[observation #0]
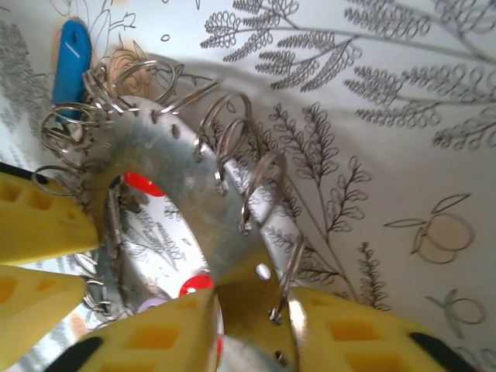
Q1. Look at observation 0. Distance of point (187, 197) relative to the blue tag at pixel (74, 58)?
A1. About 8.7 cm.

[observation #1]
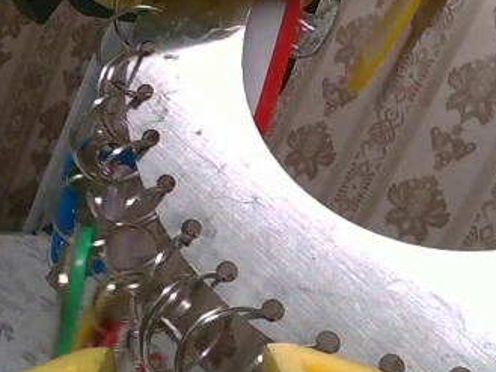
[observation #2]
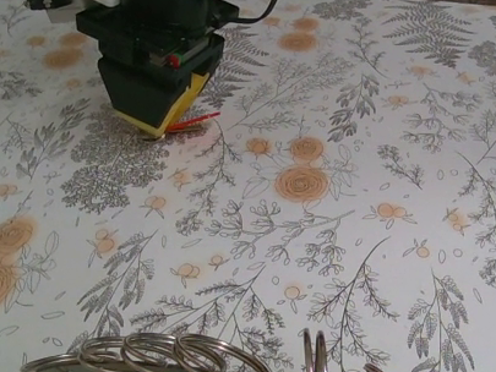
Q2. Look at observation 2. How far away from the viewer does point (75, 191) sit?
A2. About 36.8 cm.

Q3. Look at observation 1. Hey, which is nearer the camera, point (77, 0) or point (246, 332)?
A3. Point (246, 332) is the nearer one.

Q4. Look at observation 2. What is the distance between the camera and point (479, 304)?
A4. Approximately 26.3 cm.

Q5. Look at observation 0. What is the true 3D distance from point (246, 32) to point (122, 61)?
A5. The distance is about 6.0 cm.

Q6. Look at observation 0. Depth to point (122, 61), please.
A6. Depth: 12.0 cm.

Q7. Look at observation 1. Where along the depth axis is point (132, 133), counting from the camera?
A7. Somewhere near 13.0 cm.

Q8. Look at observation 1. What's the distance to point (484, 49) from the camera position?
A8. I'd estimate 61.6 cm.

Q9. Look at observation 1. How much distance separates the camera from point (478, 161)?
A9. About 61.4 cm from the camera.

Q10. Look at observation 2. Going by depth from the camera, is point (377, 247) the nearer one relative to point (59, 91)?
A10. yes

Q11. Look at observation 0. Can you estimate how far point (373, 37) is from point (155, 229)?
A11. About 11.2 cm.

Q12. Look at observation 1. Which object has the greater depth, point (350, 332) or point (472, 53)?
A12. Point (472, 53) is further away.

